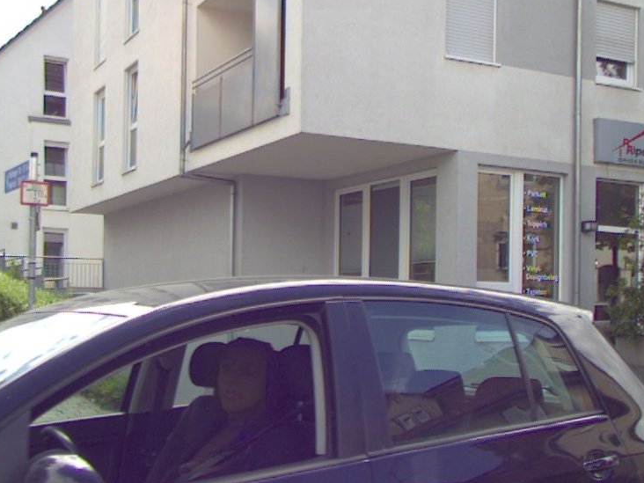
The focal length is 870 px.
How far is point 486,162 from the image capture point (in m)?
14.1

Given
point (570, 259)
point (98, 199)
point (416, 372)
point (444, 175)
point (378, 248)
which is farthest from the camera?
point (98, 199)

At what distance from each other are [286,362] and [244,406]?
1.40 ft

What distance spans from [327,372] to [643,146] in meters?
14.1

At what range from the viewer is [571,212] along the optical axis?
48.3 feet

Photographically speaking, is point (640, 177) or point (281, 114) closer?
point (281, 114)

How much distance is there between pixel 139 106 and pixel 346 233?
5.12 meters

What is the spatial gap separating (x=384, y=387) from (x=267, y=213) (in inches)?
539

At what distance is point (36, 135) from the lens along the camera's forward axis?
27.9 m

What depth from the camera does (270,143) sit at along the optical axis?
534 inches

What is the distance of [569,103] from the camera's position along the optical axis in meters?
15.0

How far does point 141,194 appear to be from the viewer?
2054 centimetres

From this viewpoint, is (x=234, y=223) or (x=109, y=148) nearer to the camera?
(x=234, y=223)

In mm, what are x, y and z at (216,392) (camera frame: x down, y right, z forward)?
(610, -448, 3589)

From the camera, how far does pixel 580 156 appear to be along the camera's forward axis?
1501 cm

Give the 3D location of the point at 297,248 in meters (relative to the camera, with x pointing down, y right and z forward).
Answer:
(0.13, -0.50, 16.67)

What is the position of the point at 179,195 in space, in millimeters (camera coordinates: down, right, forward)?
(-955, -3122, 18605)

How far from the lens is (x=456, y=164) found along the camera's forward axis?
13640mm

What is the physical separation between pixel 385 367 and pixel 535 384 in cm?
101

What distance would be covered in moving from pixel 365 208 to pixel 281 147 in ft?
8.66

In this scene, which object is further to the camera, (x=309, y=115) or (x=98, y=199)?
(x=98, y=199)

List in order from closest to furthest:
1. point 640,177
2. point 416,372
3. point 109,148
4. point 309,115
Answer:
point 416,372
point 309,115
point 640,177
point 109,148

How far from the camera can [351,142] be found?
44.3ft
